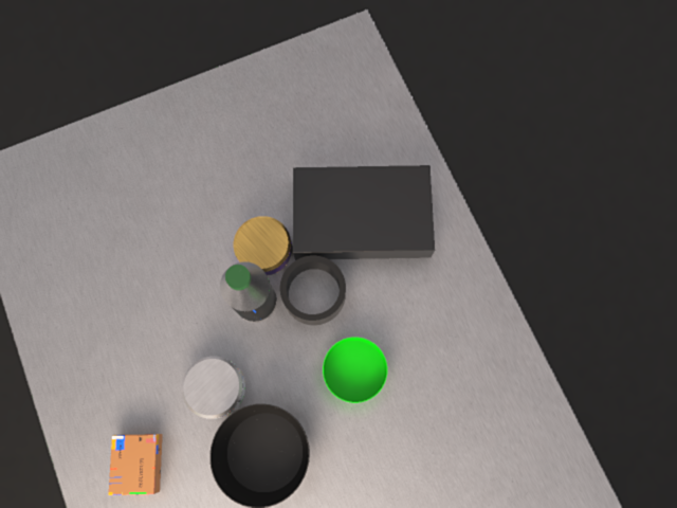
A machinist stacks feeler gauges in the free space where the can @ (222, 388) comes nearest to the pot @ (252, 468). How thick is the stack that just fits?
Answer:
1.0 centimetres
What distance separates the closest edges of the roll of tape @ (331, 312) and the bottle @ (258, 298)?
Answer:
0.9 centimetres
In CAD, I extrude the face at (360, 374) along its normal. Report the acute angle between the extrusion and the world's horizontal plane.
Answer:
90 deg
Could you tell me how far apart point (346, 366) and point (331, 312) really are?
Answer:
8.7 centimetres
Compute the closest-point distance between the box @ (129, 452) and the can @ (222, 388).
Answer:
5.4 centimetres
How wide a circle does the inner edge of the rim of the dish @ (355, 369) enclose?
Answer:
8.8 centimetres
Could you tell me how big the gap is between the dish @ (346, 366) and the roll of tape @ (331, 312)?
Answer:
3.6 centimetres
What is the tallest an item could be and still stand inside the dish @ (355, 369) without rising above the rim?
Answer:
2.8 centimetres
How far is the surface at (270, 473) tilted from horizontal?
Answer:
0 deg
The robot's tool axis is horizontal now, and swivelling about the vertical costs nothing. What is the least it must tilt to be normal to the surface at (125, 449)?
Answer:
90 deg
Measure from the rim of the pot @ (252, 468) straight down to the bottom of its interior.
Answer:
6.2 centimetres
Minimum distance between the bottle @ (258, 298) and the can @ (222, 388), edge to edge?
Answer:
6.2 centimetres
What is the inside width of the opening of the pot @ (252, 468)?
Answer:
12.8 centimetres
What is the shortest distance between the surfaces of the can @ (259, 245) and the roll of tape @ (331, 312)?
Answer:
1.3 centimetres
